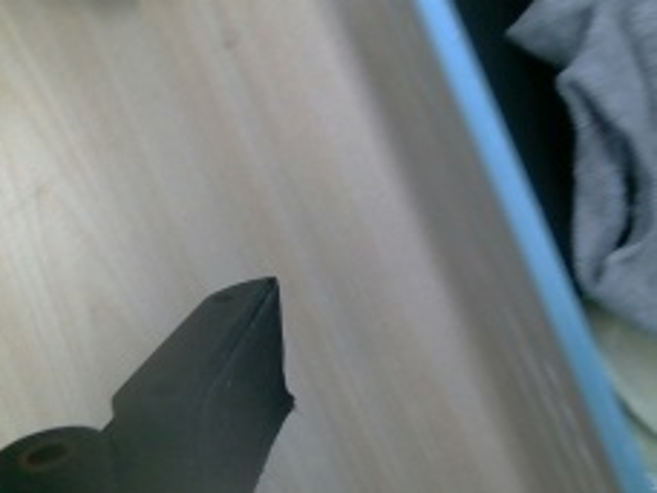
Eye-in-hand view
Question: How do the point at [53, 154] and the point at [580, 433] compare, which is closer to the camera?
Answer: The closer one is the point at [580, 433].

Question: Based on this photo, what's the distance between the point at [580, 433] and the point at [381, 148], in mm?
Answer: About 114 mm apart.

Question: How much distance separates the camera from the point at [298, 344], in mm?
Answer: That's 214 mm.

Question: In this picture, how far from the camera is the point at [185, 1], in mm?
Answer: It's about 222 mm away.

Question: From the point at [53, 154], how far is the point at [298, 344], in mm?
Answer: They're about 105 mm apart.

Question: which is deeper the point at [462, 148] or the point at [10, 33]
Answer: I'd go with the point at [10, 33].

